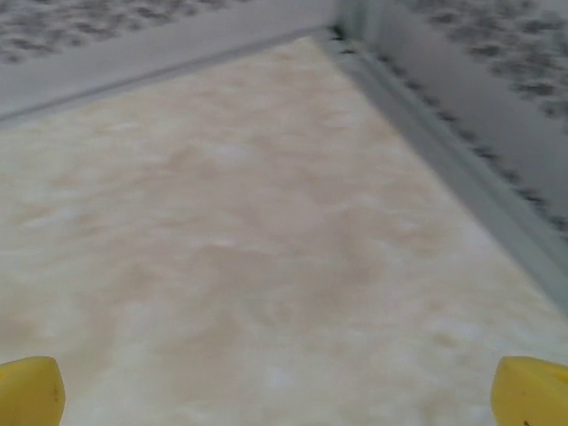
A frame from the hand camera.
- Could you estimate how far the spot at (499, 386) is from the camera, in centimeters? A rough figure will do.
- Looks like 9 cm.
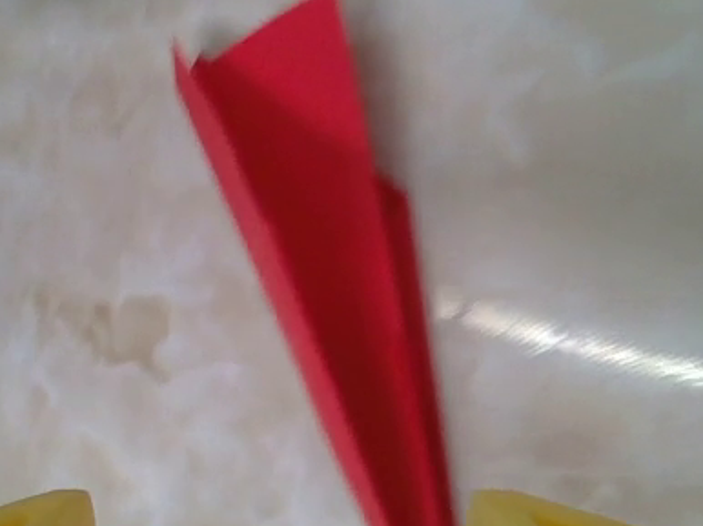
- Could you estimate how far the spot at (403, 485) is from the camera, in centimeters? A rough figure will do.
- Looks like 19 cm.
